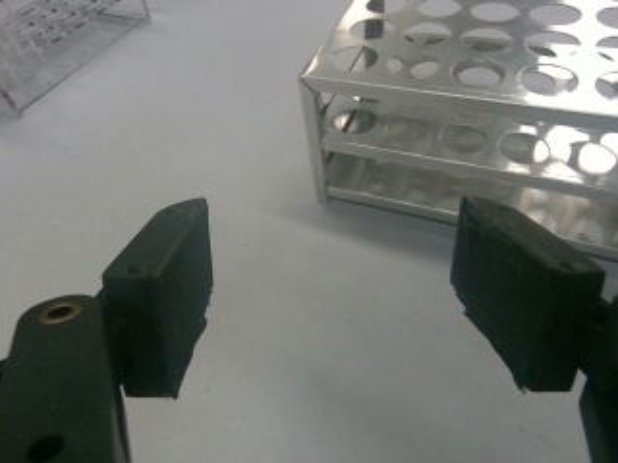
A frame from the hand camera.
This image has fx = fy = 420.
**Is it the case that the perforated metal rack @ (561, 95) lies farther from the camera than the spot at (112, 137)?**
no

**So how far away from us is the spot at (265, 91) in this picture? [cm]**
29.1

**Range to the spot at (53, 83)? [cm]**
32.2

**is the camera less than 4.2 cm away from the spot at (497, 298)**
no

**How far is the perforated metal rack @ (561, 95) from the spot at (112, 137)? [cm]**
25.4

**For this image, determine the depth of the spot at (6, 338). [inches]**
7.4

